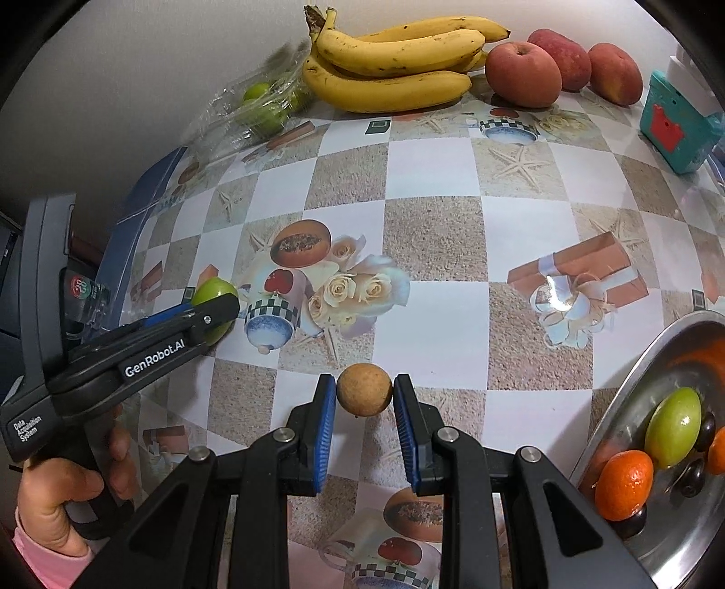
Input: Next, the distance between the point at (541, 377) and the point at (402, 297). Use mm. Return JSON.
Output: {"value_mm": 96}
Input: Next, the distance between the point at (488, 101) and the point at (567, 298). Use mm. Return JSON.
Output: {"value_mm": 199}
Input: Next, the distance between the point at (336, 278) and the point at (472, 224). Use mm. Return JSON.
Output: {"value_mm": 97}
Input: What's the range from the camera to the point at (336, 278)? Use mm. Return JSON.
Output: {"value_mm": 186}
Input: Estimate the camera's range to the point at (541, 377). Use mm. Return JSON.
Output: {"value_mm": 127}
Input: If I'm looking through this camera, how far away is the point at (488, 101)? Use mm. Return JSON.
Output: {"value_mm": 187}
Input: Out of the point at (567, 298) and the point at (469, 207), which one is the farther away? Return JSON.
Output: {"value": "point at (469, 207)"}
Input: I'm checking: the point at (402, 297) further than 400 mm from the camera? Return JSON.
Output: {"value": false}
